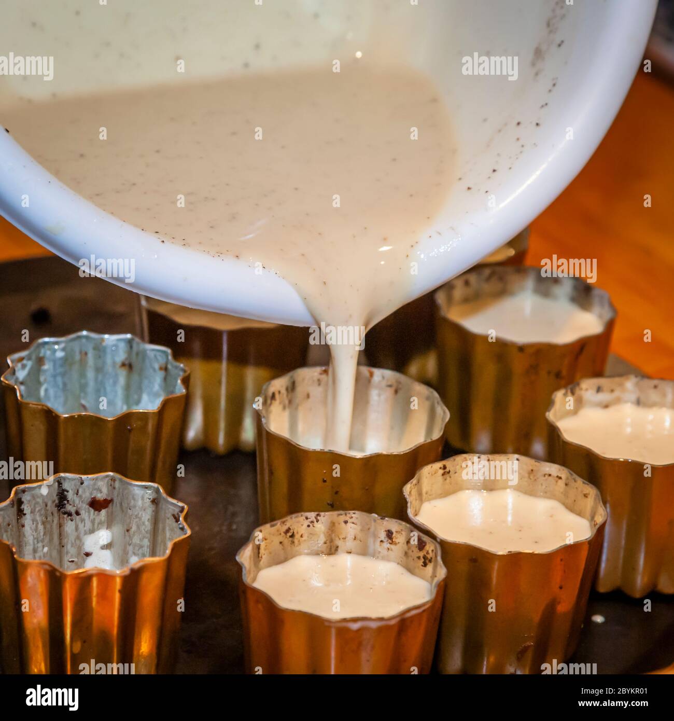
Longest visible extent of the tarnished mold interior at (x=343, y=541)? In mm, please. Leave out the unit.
51
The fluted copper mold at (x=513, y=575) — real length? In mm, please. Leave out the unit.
58
